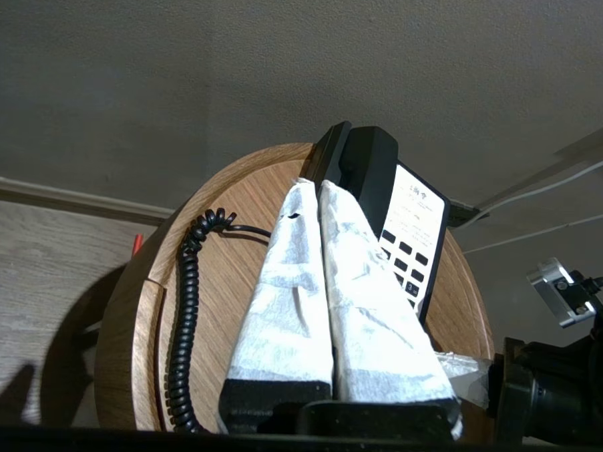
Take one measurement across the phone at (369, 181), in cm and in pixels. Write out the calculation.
Physical size ≈ 16.6 cm
Edges: (329, 130), (437, 265)
Size in pixels = √((437 − 329)² + (265 − 130)²) = 173 px
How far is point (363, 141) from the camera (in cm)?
38.8
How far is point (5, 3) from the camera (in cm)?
39.4
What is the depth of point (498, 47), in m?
0.453
